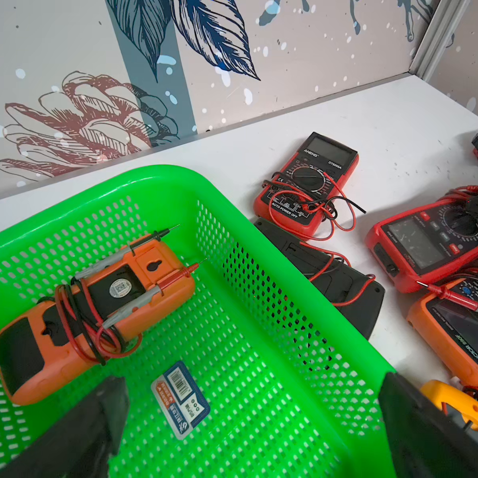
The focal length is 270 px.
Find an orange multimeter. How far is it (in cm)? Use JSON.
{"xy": [40, 361], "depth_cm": 22.3}
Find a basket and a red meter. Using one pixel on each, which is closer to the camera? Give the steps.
Basket: at (286, 371), depth ≈ 26.5 cm
Red meter: at (424, 243), depth ≈ 30.8 cm
Compare the depths: 26.5 < 30.8
Closer to the camera: basket
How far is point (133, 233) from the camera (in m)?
0.307
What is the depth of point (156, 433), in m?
0.236
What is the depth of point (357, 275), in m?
0.298
